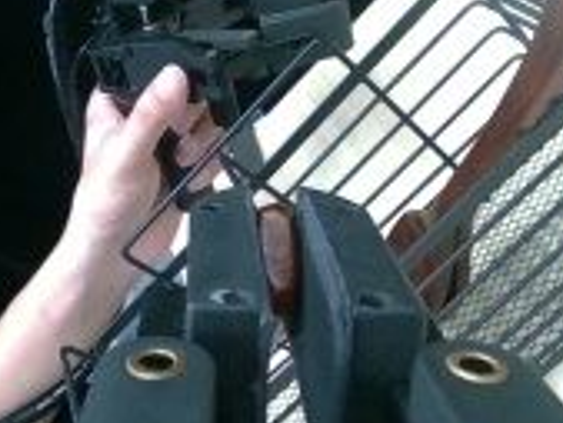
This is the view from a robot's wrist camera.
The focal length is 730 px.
**Question:** By what amount is pixel (x=168, y=124) deeper than pixel (x=551, y=1)?
**Answer:** About 0.162 metres.

**Question:** Can you tell how far pixel (x=381, y=358) is from the camera?
**Answer:** Approximately 0.077 metres.

**Question:** Guess how far pixel (x=254, y=68) is from the lens.
**Answer:** Close to 0.325 metres.

